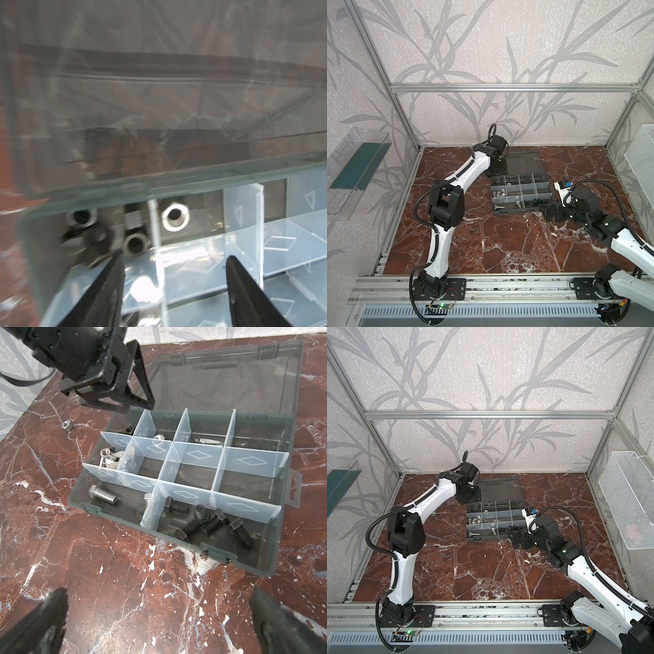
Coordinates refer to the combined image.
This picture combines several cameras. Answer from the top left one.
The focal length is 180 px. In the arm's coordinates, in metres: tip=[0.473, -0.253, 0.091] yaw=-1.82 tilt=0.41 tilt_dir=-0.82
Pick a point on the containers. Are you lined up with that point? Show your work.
Containers: at (243, 215)
Spot straight below the gripper: (156, 211)
Gap right in the image ≈ 0.065 m
Gap up in the image ≈ 0.004 m
Image right, in the arm's axes = (cos(yaw), sin(yaw)) = (cos(-1.82), sin(-1.82)) = (-0.247, -0.969)
Image up, in the arm's axes = (-sin(yaw), cos(yaw)) = (0.969, -0.247)
Move = gap right · image right + gap up · image up = 0.065 · (-0.247, -0.969) + 0.004 · (0.969, -0.247) = (-0.012, -0.064) m
New position = tip + move = (0.473, -0.253) + (-0.012, -0.064) = (0.461, -0.317) m
Length of the move = √((-0.012)² + (-0.064)²) = 0.065 m
Lined up (within 0.02 m)? 0.065 ≥ 0.02, so no
